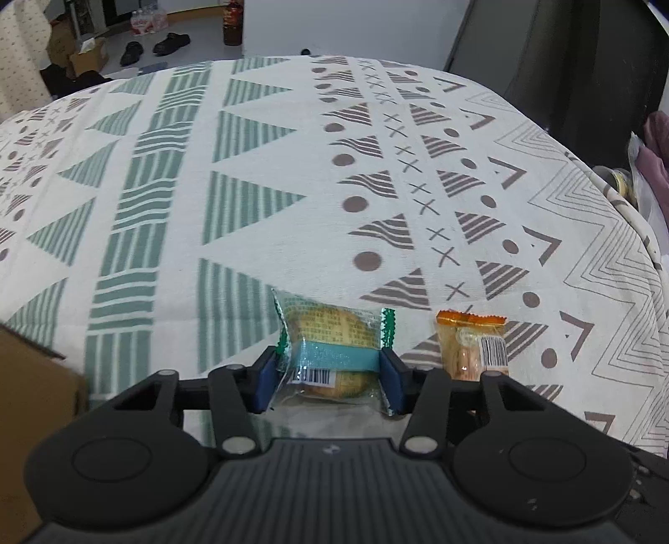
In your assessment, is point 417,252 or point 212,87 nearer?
point 417,252

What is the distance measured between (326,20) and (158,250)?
1274 millimetres

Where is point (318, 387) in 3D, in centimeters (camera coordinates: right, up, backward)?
(-0.5, -4.7, -13.2)

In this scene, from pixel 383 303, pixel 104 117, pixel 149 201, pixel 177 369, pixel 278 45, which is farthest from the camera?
pixel 278 45

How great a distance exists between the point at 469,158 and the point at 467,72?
115.5cm

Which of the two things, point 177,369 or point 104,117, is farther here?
point 104,117

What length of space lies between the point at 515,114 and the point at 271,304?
36.9 cm

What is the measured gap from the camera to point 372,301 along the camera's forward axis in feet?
0.612

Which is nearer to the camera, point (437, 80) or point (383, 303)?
point (383, 303)

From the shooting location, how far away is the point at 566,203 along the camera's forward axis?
0.241 meters

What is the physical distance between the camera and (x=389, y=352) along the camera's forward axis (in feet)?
0.446

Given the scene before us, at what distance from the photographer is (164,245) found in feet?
0.623

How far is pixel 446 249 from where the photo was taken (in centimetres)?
21.2

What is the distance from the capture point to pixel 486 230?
0.223 m

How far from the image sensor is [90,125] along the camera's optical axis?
0.831 feet

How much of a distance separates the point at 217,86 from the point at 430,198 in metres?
0.265

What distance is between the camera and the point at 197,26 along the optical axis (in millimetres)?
1411

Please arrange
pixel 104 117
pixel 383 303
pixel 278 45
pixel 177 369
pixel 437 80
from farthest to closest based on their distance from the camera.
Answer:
1. pixel 278 45
2. pixel 437 80
3. pixel 104 117
4. pixel 383 303
5. pixel 177 369

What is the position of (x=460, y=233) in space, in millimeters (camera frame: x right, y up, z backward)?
(99, 35, -220)

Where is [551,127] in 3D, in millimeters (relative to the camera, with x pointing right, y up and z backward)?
(374, 256, -379)

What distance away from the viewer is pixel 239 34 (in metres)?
1.193

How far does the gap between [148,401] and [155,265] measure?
126 mm

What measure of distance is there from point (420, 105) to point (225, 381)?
0.329 meters
